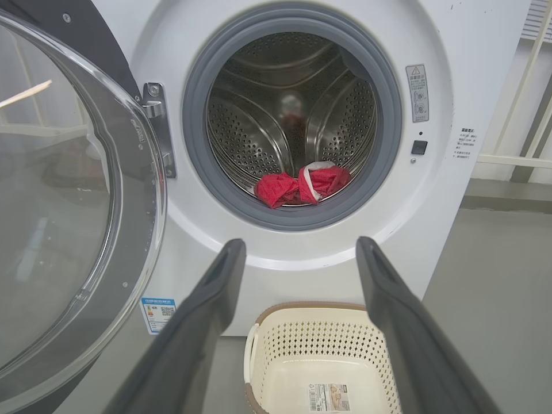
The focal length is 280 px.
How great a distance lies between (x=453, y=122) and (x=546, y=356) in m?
0.676

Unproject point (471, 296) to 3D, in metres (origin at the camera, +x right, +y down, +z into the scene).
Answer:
(0.598, 0.276, 0.788)

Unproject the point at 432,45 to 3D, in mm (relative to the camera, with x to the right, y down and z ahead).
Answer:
(215, -224, 374)

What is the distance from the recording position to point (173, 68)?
0.412 metres

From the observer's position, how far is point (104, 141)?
308 mm

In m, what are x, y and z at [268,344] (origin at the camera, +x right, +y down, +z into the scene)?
(-0.016, 0.287, 0.570)

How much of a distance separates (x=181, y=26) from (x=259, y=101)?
0.396 metres

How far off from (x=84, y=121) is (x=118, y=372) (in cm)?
53.4

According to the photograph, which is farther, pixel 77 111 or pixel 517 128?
pixel 517 128

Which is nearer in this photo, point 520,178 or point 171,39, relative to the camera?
point 171,39

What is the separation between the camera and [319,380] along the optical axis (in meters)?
0.564

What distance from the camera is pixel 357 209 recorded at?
0.501m

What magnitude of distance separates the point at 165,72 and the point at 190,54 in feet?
0.145

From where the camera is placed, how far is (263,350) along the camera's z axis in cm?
55.3

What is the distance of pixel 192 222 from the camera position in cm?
51.9

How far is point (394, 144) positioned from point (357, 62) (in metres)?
0.136

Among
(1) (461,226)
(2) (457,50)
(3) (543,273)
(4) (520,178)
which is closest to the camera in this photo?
(2) (457,50)

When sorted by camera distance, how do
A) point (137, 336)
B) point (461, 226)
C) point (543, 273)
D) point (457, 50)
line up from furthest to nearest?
point (461, 226), point (543, 273), point (137, 336), point (457, 50)

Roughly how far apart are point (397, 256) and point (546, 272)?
84.2cm

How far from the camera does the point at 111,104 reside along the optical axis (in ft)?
0.902

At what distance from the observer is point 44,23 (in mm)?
251

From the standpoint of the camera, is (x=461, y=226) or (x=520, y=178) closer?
(x=461, y=226)

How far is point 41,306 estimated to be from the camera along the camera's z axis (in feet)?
0.955
